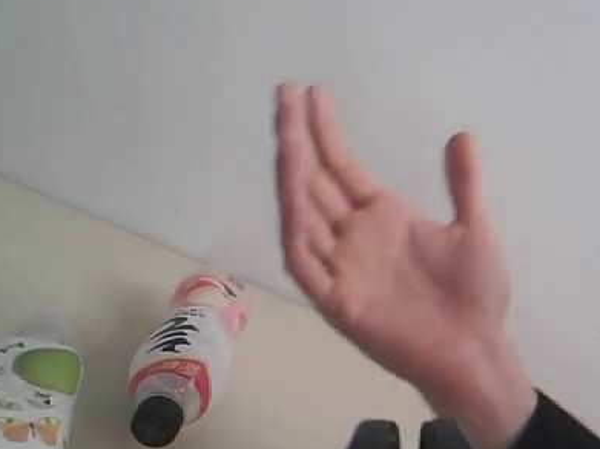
- What width must the gripper clear to close on the black cap?
1. 1.7cm 2. 3.0cm 3. 5.5cm 4. 0.9cm
- 2
